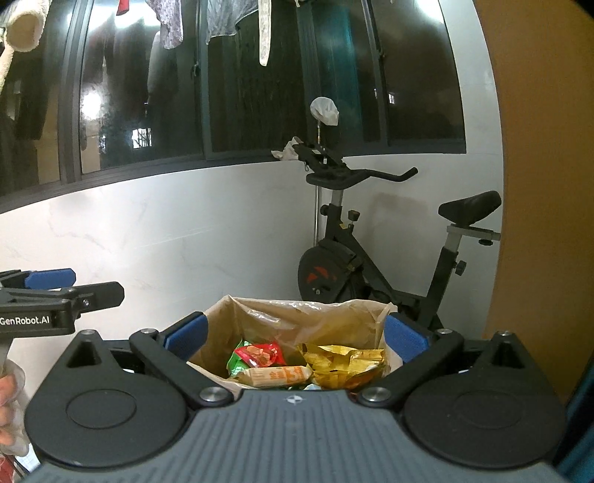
Am I right that the black exercise bike near 356,260 is closer to the camera than point 325,136, or not? Yes.
I need to know: is the tan plastic bag near 297,316 over 9 inches from the camera? Yes.
Please verify whether the lens is less than 20 inches from the orange bar near 276,375. Yes.
Can you see whether point 233,45 or the red pack near 261,352 is farther from the camera? Point 233,45.
What distance is point 454,352 from the camera at? Approximately 2.9 inches.
Depth of point 283,263 from the viewer? Approximately 62.4 inches.
Figure out whether point 423,93 or point 490,134 is nearer the camera. Point 490,134.
